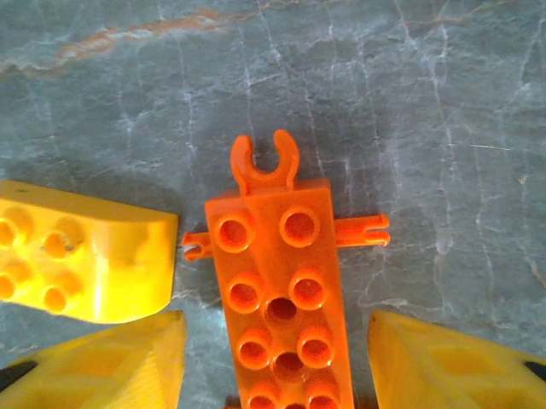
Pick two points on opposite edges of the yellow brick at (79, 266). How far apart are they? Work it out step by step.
Physical size ~ 3.6 cm
Edge pixels: (69, 316), (94, 198)
Size in pixels = sqrt((94 - 69)**2 + (316 - 198)**2) = 121 px
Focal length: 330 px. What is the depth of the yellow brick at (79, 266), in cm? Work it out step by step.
Depth = focal length * physical size / size in pixels = 330 * 3.6 / 121 = 9.8 cm
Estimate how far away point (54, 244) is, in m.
0.092
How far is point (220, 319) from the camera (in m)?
0.111
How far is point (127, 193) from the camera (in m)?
0.107
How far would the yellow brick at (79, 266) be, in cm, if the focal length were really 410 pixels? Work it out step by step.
Depth = focal length * physical size / size in pixels = 410 * 3.6 / 121 = 12.2 cm
